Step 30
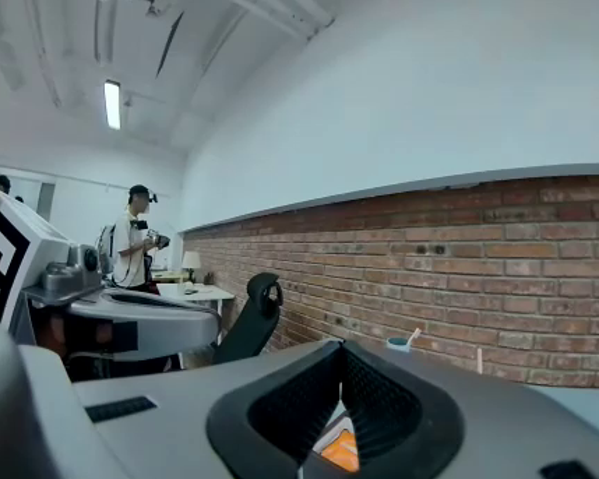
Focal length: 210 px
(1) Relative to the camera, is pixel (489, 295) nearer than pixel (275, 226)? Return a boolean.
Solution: True
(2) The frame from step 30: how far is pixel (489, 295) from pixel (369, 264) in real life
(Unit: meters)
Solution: 0.49
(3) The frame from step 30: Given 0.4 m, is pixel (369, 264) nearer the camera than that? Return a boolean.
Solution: False
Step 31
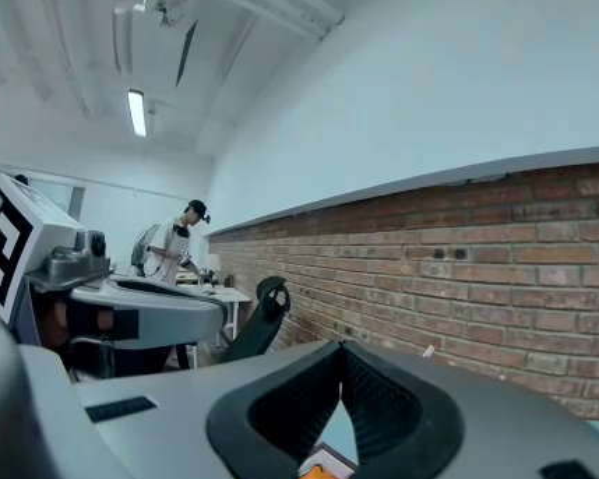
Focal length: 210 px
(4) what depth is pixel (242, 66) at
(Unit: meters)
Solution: 2.00
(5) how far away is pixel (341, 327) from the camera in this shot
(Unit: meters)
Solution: 0.92
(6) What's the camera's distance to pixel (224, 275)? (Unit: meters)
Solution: 2.63
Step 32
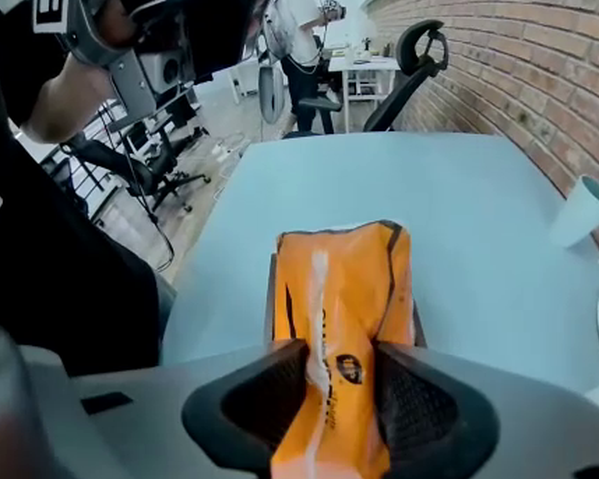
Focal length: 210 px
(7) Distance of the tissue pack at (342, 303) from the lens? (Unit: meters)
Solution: 0.10
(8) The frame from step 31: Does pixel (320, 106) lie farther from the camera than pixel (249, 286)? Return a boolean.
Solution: False
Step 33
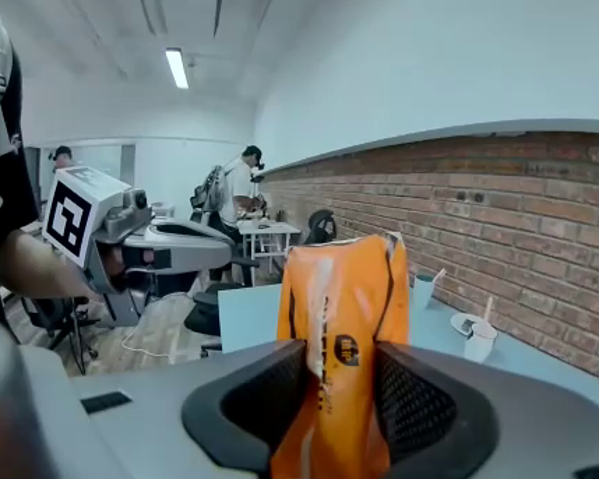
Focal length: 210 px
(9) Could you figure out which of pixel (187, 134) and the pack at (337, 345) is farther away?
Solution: pixel (187, 134)
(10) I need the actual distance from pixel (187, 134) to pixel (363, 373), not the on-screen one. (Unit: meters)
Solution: 5.20
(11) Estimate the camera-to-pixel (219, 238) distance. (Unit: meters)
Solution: 0.23
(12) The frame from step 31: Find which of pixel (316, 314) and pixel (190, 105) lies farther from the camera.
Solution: pixel (190, 105)
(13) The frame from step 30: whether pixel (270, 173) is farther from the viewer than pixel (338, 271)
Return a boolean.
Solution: True
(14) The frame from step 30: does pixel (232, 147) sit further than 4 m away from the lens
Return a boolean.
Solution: False
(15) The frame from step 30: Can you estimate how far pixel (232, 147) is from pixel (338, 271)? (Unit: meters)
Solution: 1.70
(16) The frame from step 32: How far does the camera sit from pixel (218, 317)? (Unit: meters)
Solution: 0.29
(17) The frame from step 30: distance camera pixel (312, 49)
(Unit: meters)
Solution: 1.22
